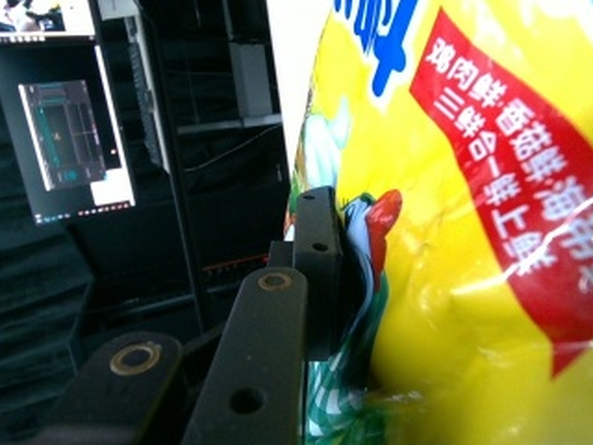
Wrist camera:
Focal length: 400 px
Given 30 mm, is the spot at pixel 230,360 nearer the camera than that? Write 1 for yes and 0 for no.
0
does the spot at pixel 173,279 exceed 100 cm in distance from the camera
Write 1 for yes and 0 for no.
1
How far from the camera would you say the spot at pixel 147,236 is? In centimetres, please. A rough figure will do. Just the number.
184
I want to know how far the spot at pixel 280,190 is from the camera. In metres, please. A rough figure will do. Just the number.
2.07
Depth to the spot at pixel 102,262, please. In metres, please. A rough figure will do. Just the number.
1.95
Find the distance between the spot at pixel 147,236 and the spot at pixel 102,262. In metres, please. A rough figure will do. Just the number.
0.30
